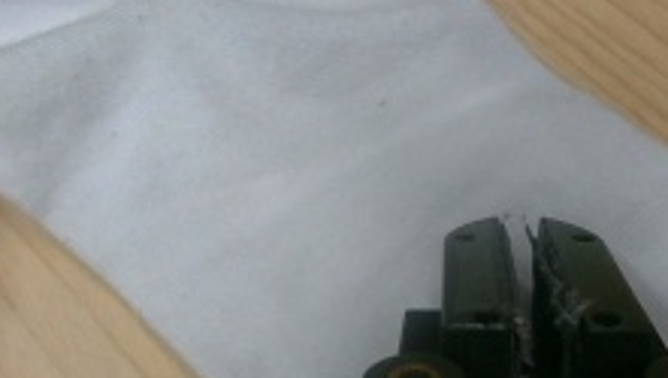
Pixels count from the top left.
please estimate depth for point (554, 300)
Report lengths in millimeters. Approximately 80mm.
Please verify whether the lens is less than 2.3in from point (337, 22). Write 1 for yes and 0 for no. 0
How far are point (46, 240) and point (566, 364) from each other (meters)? About 0.090m.
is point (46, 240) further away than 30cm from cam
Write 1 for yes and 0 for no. 0
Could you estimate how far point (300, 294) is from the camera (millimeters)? Around 115mm.
